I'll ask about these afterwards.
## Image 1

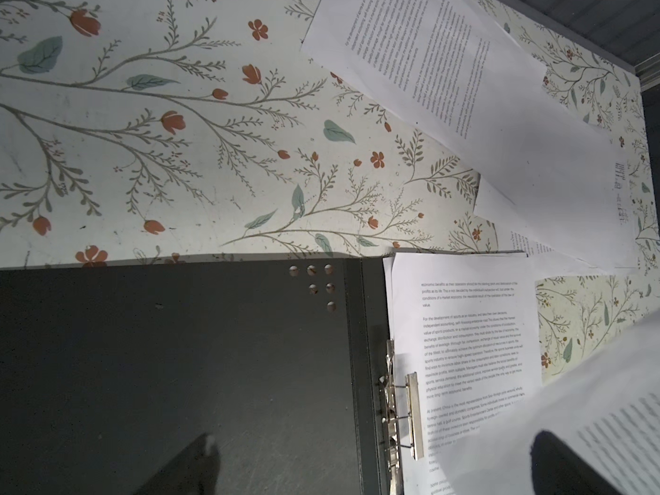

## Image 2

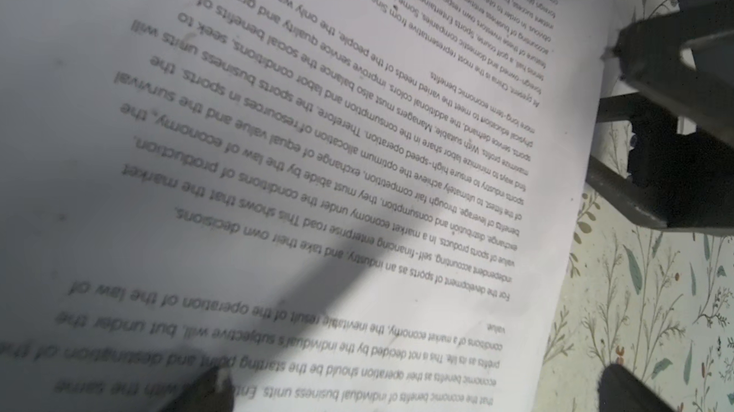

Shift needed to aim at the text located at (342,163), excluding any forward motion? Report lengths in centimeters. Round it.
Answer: 2cm left; 4cm up
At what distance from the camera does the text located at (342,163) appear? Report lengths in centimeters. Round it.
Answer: 12cm
